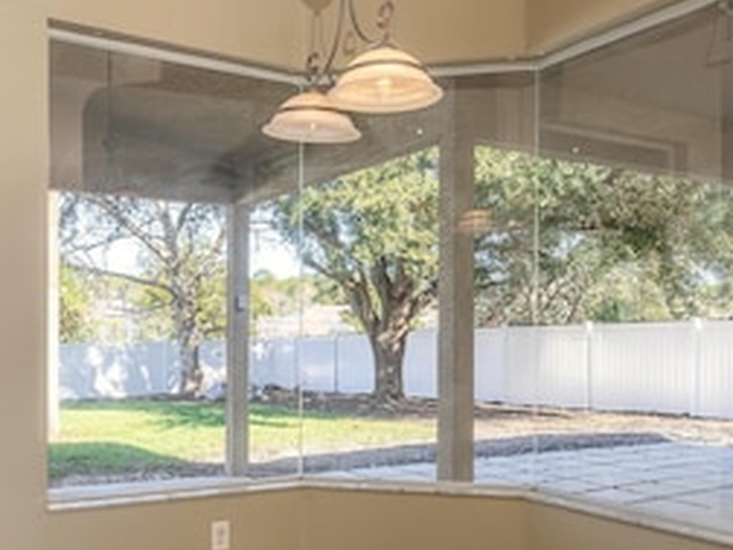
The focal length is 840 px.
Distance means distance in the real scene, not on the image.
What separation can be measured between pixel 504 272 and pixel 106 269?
5.52 ft

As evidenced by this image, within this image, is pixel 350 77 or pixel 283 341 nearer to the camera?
pixel 350 77

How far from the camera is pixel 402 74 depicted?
2338 millimetres

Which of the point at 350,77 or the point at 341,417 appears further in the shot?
the point at 341,417

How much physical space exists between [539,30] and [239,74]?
1.29 meters

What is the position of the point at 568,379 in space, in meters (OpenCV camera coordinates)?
(0.83, 0.44, 3.41)

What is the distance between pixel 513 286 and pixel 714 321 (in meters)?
0.93

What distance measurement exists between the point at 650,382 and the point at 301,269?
5.29 feet

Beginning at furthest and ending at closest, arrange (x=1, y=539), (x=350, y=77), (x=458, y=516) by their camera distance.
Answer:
(x=458, y=516) > (x=1, y=539) > (x=350, y=77)

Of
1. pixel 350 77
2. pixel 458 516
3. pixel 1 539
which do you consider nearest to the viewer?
pixel 350 77

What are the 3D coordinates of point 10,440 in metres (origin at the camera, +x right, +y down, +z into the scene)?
(-1.30, 0.61, 3.00)

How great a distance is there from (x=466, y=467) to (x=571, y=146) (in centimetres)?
142

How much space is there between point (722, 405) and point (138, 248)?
2.38 meters

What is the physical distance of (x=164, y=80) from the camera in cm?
359

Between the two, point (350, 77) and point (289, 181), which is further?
point (289, 181)

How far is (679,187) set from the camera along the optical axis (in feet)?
10.0

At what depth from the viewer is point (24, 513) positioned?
9.83 feet

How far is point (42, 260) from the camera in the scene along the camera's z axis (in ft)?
10.3

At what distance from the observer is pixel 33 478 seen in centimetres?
303

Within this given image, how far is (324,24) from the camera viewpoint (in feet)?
12.3

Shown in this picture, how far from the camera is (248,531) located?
351 cm

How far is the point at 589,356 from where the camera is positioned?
3.34m

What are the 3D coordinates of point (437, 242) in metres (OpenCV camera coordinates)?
(0.32, -0.13, 3.74)
